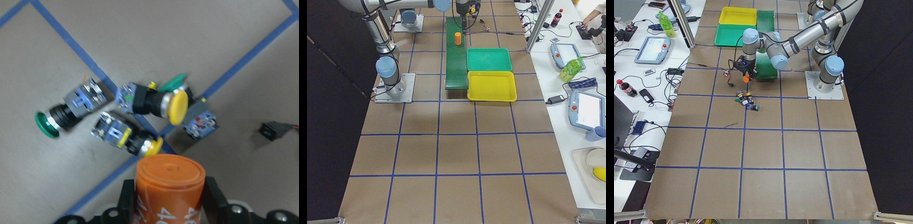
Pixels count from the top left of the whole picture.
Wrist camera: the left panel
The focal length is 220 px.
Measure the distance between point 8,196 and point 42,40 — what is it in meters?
0.20

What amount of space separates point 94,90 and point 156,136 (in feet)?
0.32

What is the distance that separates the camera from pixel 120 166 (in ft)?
0.91

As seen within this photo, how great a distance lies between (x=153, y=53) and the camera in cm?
27.2

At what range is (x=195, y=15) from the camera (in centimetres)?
27.2

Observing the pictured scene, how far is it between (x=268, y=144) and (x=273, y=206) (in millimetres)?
82

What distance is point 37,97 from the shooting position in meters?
0.27

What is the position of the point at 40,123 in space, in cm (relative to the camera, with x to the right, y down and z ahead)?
(-11.8, 1.1, 23.2)

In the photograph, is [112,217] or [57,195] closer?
[112,217]

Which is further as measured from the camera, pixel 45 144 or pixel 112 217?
pixel 45 144

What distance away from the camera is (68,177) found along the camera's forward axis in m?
0.27

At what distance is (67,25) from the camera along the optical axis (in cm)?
26.8

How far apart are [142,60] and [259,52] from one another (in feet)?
0.49

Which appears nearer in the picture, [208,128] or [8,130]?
[208,128]

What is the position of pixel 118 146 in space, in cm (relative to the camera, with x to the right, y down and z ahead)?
(-3.5, 3.7, 23.8)

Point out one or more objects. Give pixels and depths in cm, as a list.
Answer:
- orange cylinder [170, 179]: 12.9 cm

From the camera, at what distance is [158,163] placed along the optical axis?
149 mm

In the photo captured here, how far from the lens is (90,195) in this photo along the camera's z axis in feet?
0.91
